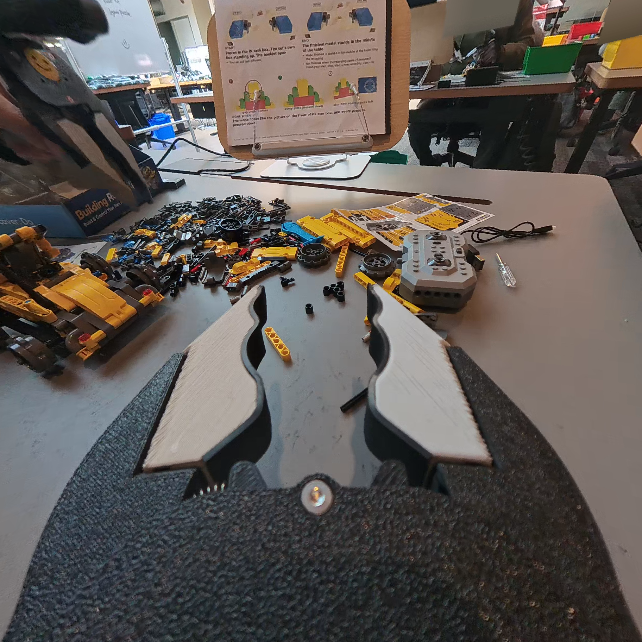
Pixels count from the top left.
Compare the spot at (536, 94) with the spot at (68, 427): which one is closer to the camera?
the spot at (68, 427)
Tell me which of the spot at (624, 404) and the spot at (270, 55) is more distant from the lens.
the spot at (270, 55)
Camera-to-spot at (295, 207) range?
around 18.7in
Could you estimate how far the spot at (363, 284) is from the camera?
around 11.8in
